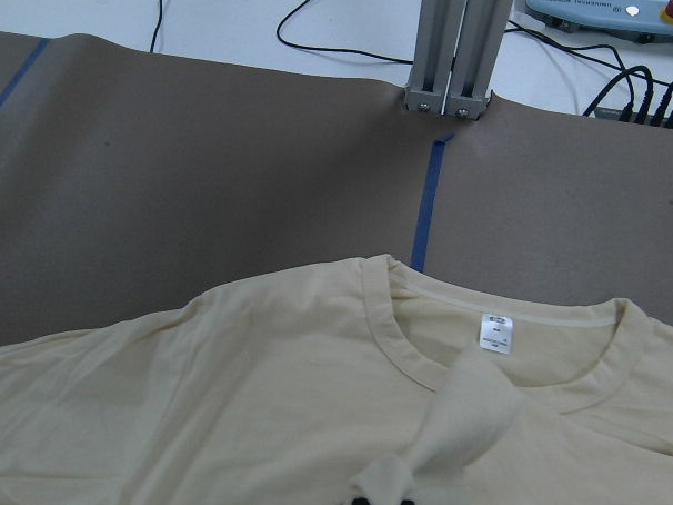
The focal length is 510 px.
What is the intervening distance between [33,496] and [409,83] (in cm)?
39.4

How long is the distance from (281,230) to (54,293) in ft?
0.556

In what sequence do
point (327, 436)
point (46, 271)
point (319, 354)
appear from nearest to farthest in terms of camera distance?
point (327, 436) < point (319, 354) < point (46, 271)

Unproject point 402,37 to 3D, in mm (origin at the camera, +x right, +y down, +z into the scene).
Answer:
(85, -277, 662)

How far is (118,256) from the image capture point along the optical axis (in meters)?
0.386

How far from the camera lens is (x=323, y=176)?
419 millimetres

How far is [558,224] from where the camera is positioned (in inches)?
15.37

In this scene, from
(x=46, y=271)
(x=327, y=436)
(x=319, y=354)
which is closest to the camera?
(x=327, y=436)

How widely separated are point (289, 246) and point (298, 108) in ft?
0.465

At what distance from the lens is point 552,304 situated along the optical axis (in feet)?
1.177

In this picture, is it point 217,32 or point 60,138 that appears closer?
point 60,138

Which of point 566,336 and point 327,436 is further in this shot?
point 566,336

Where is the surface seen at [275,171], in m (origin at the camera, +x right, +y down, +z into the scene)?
(-0.050, -0.066, 0.422)

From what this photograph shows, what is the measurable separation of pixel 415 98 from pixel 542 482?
300mm

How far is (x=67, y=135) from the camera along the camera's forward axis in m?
0.448

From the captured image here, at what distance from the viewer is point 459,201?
0.403m

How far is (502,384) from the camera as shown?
276mm

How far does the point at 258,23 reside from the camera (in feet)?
2.232

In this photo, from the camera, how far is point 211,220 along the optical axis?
400mm

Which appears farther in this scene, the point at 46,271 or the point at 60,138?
the point at 60,138

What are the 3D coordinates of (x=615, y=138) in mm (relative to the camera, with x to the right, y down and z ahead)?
(235, -96, 430)

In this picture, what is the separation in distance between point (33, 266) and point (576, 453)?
39.5cm

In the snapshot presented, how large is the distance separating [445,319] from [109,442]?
0.756 feet
